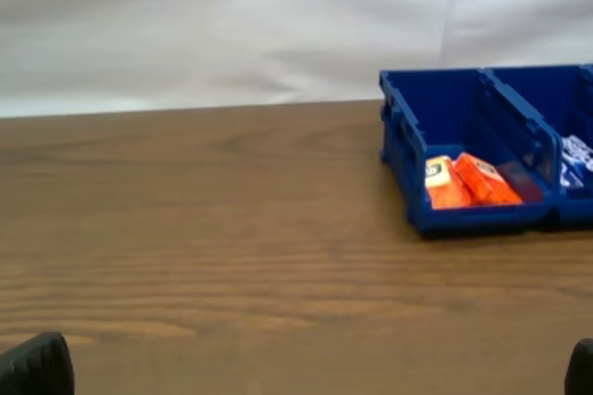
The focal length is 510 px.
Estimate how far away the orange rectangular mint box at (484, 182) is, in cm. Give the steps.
Actual size ≈ 5.0 cm
Edge pixels: (460, 155), (503, 204)
Apparent size = √((503 - 460)² + (204 - 155)²) = 65 px
Distance = focal length × actual size / apparent size = 510 × 5.0 / 65 = 39.2 cm
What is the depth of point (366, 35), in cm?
56.7
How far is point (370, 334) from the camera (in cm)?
31.7
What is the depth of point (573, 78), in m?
0.477
